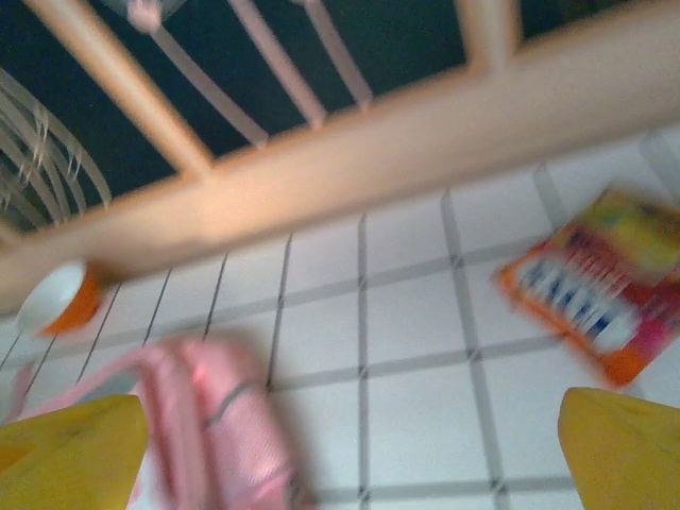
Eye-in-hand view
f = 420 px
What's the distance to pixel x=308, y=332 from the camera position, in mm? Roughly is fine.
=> Around 437 millimetres
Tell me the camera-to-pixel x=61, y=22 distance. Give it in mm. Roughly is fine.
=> Around 385 millimetres
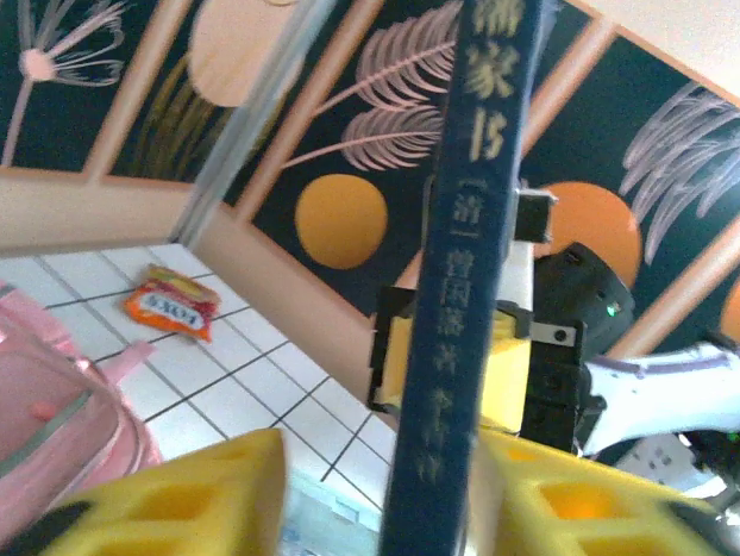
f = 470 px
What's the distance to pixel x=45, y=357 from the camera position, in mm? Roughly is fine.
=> Around 436 millimetres
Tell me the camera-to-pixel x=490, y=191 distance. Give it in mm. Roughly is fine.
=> Around 70 millimetres
